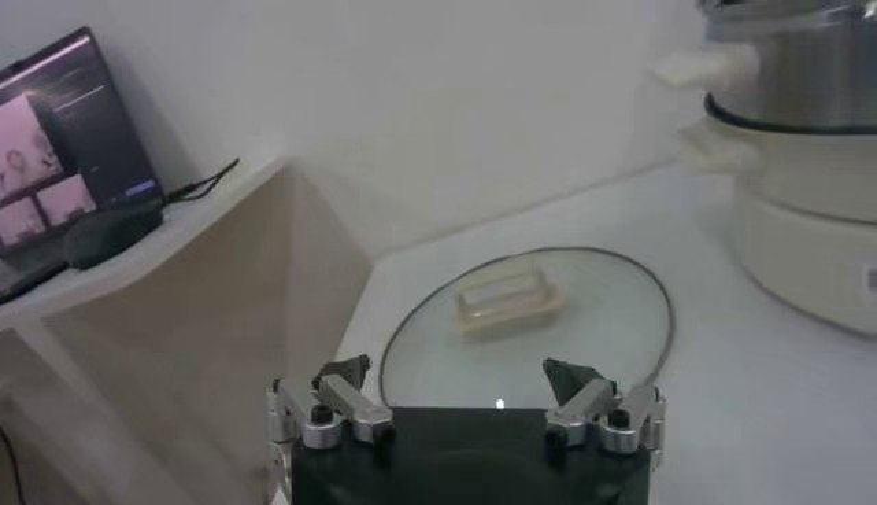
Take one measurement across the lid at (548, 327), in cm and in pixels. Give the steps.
True size ≈ 28.0 cm
Opposite edges: (399, 327), (673, 327)
Size in pixels = 673 - 399 = 274 px
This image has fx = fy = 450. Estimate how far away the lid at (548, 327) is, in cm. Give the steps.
Distance = focal length * true size / size in pixels = 450 * 28.0 / 274 = 46.0 cm
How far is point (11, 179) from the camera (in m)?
0.691
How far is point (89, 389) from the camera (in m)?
0.958
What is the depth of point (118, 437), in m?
0.921
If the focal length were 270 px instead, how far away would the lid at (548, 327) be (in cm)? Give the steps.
Distance = focal length * true size / size in pixels = 270 * 28.0 / 274 = 27.6 cm
